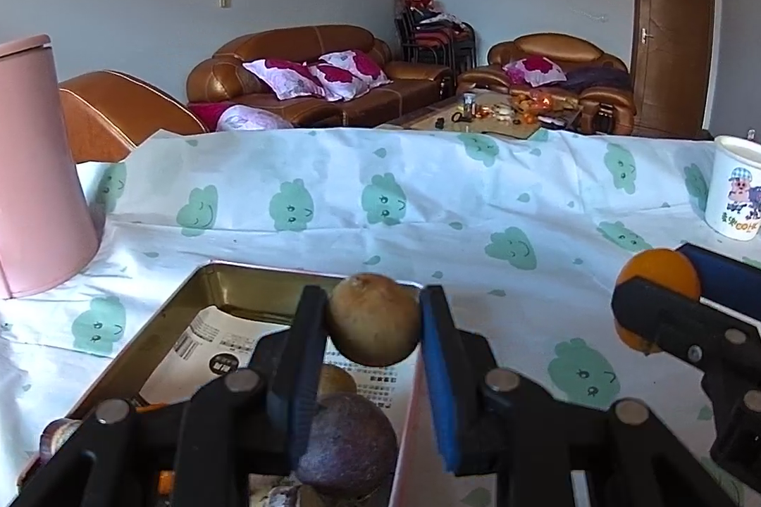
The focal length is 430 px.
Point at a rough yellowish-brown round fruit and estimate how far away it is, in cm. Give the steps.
Location: (375, 313)
Edges: (370, 366), (378, 274)
Size in the image = √((378 − 370)² + (366 − 274)²) = 92 px
True size ≈ 2.4 cm
Depth = focal length × true size ÷ size in the image = 430 × 2.4 ÷ 92 = 11.2 cm
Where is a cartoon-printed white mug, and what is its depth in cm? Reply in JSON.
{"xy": [743, 174], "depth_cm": 32.8}
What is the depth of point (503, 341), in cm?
25.6
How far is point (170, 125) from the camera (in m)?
1.162
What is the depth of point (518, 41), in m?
3.794
